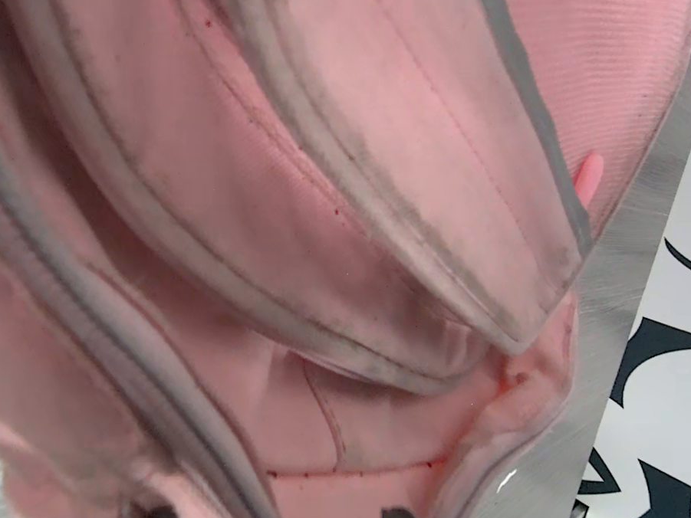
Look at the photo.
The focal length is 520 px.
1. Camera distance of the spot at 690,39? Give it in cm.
roughly 21.7 centimeters
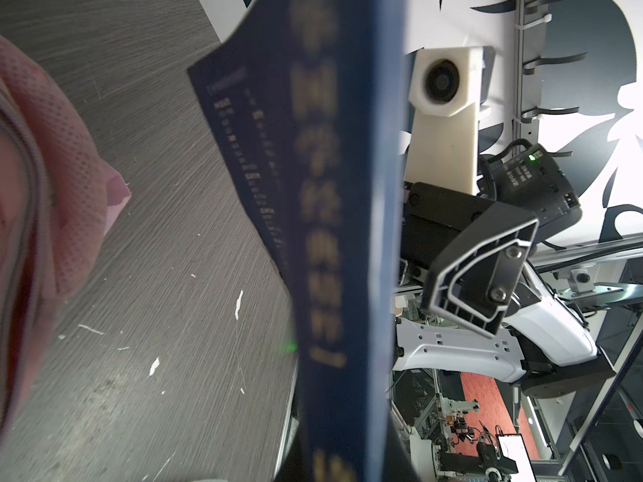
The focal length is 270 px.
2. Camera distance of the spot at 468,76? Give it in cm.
roughly 13.3 centimeters
